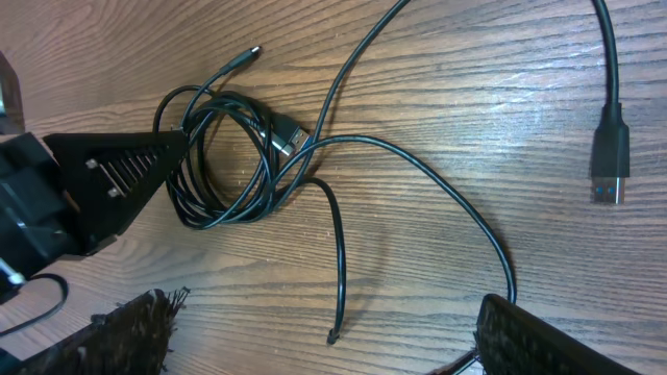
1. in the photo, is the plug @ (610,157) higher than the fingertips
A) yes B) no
A
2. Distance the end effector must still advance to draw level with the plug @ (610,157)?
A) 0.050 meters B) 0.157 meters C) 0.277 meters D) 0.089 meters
D
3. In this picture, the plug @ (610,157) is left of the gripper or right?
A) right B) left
A
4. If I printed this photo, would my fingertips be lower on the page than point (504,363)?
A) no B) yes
A
